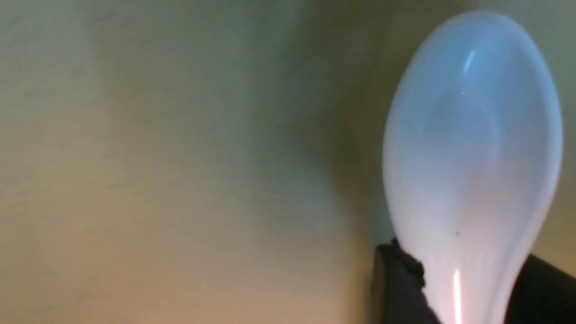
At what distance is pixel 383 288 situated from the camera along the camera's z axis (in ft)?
0.304

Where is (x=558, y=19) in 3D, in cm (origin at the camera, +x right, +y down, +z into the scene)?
(7.9, -4.5, 12.3)

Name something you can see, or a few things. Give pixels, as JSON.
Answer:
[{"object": "spoon", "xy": [472, 135]}]

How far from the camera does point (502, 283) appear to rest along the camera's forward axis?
103 millimetres

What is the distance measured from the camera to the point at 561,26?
12.4 centimetres

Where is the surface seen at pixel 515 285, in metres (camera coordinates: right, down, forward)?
(0.051, 0.027, 0.096)

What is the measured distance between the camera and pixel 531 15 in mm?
124

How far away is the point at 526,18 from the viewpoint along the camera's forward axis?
124 millimetres

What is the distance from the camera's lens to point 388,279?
9.4 cm

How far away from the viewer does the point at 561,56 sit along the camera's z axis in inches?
5.01

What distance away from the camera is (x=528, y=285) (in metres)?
0.092
